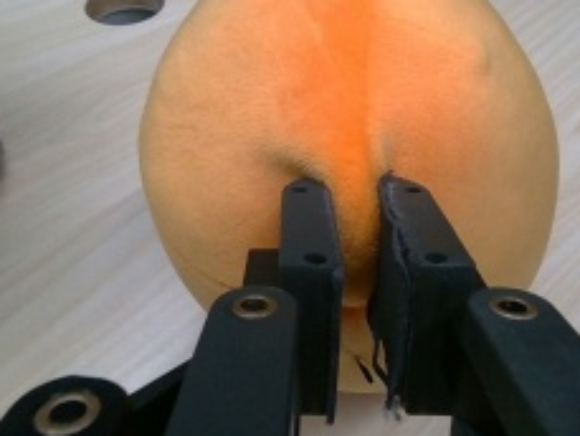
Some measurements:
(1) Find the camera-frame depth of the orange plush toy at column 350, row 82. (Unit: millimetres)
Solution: 104
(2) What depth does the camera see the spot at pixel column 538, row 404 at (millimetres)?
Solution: 55
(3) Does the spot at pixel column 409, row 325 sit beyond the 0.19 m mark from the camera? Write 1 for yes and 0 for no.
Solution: 0
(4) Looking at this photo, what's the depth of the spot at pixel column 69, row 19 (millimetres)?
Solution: 334
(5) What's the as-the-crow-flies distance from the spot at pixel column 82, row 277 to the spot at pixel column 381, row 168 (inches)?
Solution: 6.2
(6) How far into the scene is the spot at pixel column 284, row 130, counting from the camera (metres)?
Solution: 0.100
